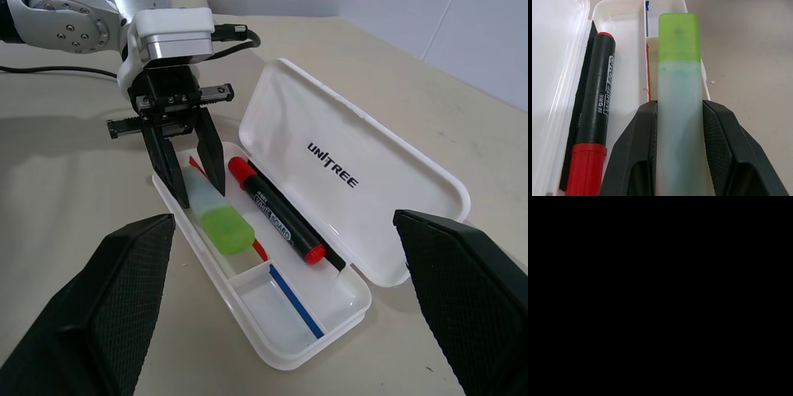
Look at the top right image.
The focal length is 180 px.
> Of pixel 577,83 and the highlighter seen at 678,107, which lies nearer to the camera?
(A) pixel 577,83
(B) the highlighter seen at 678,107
(B) the highlighter seen at 678,107
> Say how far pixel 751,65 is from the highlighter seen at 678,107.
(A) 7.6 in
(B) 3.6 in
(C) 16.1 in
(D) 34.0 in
(B) 3.6 in
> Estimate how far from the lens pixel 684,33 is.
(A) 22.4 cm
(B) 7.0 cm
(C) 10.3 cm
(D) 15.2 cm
(C) 10.3 cm
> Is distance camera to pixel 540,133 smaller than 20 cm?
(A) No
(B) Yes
(B) Yes
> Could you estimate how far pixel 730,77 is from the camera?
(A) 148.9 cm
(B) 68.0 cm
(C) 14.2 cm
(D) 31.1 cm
(C) 14.2 cm
